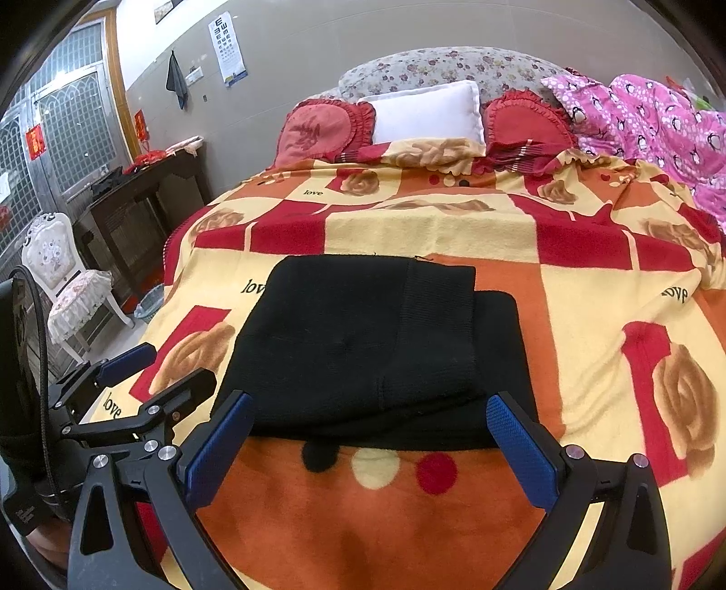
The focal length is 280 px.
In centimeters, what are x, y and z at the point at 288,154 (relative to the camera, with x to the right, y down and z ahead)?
(-27.4, -53.8, 82.0)

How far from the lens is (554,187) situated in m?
0.535

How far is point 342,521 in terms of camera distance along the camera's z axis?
13.5 centimetres

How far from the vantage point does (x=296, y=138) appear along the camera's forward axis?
0.804 m

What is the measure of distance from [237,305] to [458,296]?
25.6 centimetres

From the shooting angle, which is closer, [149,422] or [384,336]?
[149,422]

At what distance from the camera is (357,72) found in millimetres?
733

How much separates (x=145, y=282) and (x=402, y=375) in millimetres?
2422

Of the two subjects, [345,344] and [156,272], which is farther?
[156,272]

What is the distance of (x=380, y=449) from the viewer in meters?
0.166

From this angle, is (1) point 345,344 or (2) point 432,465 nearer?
(2) point 432,465

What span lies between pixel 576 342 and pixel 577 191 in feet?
1.844

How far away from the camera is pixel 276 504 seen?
0.147m

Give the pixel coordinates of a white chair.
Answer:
[64,282]

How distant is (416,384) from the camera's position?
141 millimetres

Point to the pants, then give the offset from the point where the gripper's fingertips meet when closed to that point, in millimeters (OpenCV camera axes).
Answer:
(372, 354), offset (2, -10, 44)

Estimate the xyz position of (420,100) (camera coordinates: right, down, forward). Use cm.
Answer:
(15.4, -62.2, 64.2)

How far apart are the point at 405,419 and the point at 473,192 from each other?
0.540 metres

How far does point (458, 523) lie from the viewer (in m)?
0.122
